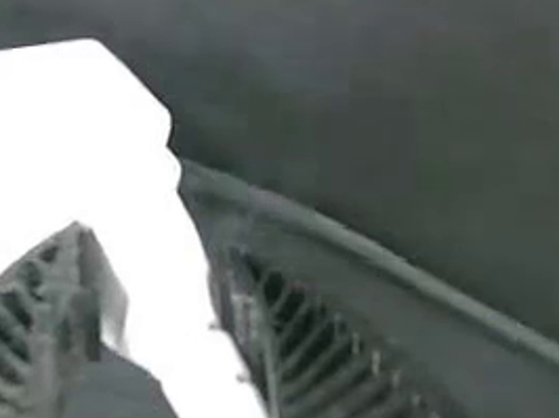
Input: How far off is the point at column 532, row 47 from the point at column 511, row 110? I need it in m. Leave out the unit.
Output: 0.009
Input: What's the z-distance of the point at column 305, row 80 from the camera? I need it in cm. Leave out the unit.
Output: 13.0
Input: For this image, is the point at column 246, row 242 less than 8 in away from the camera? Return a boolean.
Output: True
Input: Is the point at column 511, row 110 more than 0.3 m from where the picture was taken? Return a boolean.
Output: False
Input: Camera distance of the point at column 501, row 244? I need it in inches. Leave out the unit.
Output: 5.6
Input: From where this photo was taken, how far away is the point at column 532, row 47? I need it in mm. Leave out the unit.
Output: 132
